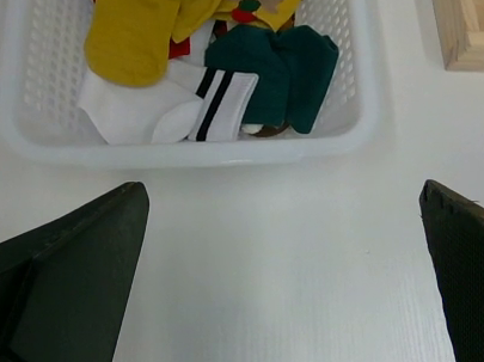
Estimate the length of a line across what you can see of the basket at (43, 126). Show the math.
Real size ≈ 26.8 cm
Edge pixels: (7, 7), (367, 7)
Size in the image = 367 - 7 = 360 px
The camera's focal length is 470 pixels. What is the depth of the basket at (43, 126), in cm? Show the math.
Depth = focal length · real size / size in the image = 470 · 26.8 / 360 = 35.0 cm
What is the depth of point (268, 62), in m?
0.396
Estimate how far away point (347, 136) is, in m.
0.326
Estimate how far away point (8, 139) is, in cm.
30.3
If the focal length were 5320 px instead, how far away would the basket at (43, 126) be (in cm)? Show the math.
Depth = focal length · real size / size in the image = 5320 · 26.8 / 360 = 396.0 cm
